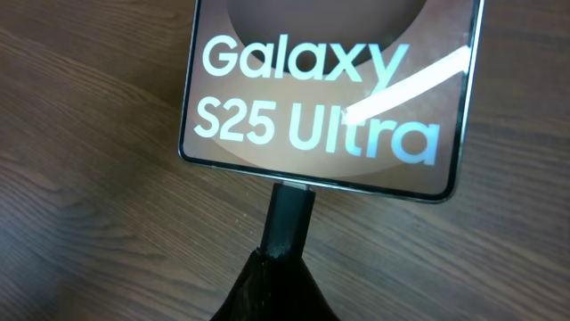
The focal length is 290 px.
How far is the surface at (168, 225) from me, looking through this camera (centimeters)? 32.5
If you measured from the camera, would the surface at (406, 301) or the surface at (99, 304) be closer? surface at (406, 301)
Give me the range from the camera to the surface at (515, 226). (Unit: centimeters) 25.2
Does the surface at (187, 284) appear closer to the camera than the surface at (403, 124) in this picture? No
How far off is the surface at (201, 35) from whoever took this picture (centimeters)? 8.4
